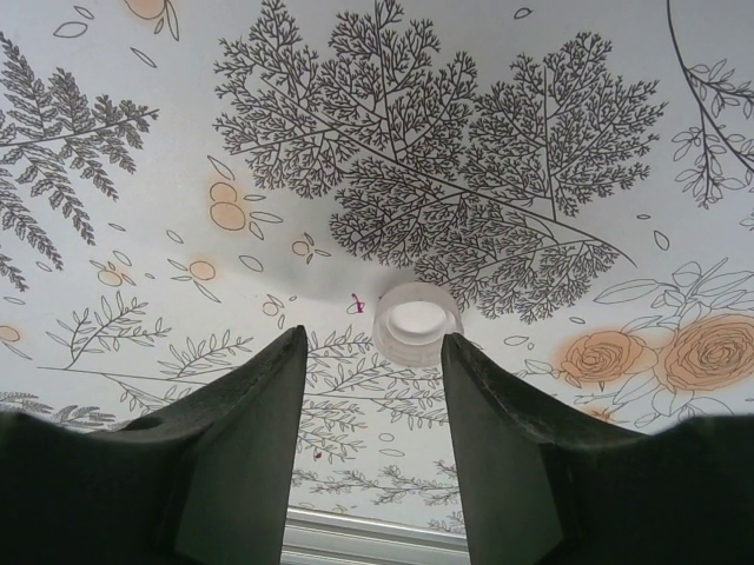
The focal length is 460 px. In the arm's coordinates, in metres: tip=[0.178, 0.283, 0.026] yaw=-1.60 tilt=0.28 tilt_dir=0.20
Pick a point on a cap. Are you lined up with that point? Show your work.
Cap: pixel (416, 320)
Where the gripper would land: (377, 310)
Gap right in the picture ≈ 0.014 m
Gap up in the picture ≈ -0.004 m
Picture right, in the arm's axes = (cos(yaw), sin(yaw)) = (cos(-1.60), sin(-1.60)) = (-0.029, -1.000)
Picture up, in the arm's axes = (-sin(yaw), cos(yaw)) = (1.000, -0.029)
Move = gap right · picture right + gap up · picture up = 0.014 · (-0.029, -1.000) + (-0.004) · (1.000, -0.029) = (-0.004, -0.014) m
New position = tip + move = (0.178, 0.283) + (-0.004, -0.014) = (0.174, 0.269) m
Length of the move = √((-0.004)² + (-0.014)²) = 0.015 m
Lined up (within 0.02 m)? 0.015 < 0.02, so yes
